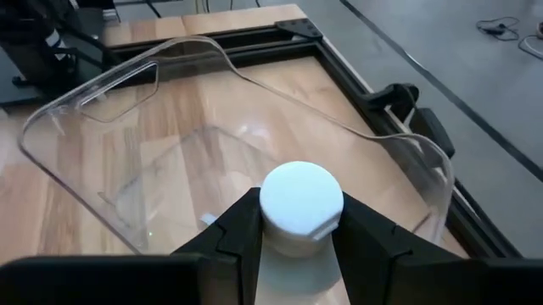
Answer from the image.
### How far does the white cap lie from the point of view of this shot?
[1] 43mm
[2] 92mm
2

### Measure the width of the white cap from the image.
26mm

